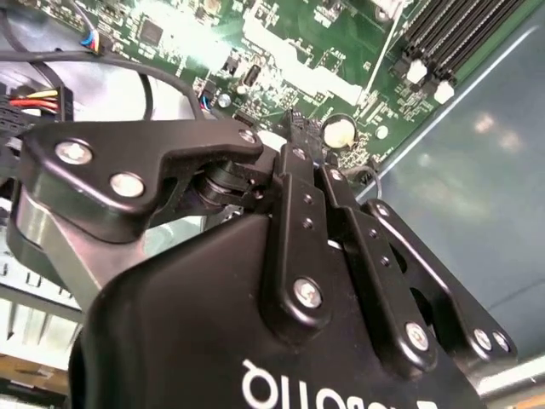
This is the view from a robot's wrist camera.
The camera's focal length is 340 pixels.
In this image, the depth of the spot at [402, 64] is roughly 17 centimeters.
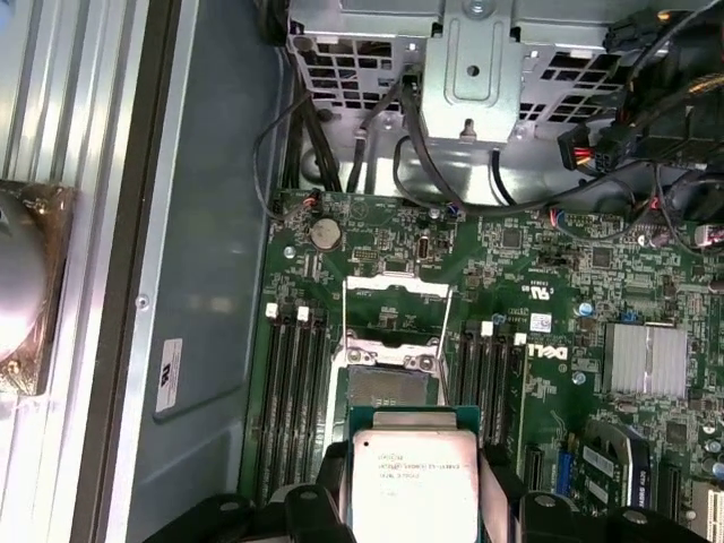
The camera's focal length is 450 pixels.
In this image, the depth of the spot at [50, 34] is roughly 36 centimeters.
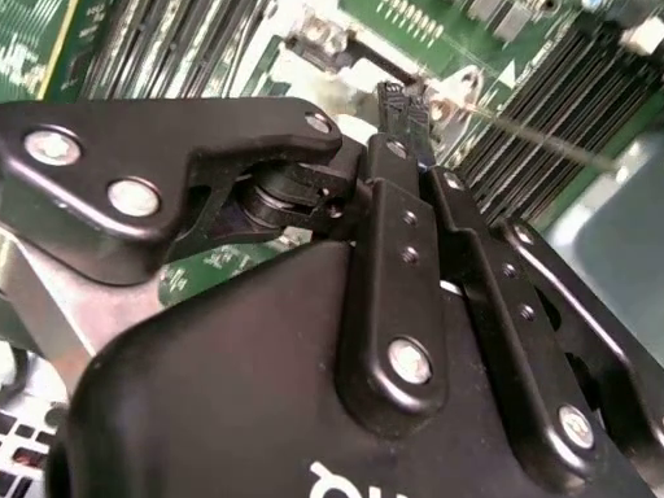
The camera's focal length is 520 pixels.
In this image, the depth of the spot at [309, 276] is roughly 8 centimeters.
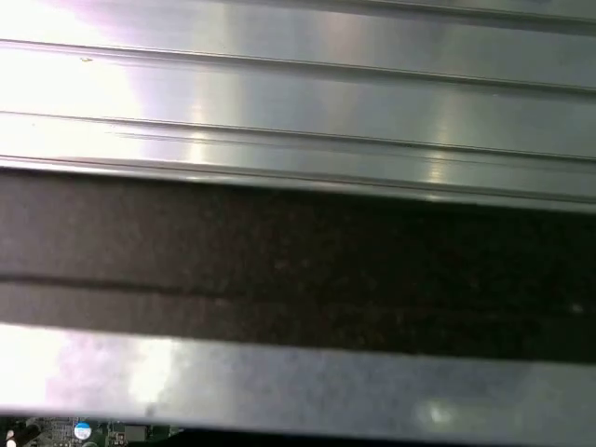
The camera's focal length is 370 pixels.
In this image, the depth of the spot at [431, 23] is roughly 21 centimeters.
